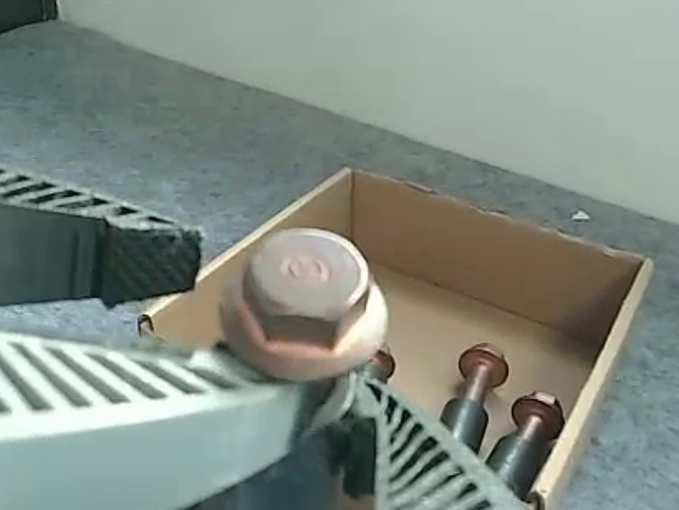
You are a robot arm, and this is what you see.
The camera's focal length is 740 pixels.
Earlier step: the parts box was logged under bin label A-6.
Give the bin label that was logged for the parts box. A-6
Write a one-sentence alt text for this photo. A hex-head bolt is held up close to the camera near a cardboard box with more bolts in it.
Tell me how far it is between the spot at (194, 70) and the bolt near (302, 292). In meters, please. 0.61 m
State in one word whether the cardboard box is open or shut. Open
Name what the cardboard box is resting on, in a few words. A mottled blue-grey surface
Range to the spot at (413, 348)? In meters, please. 0.34 m
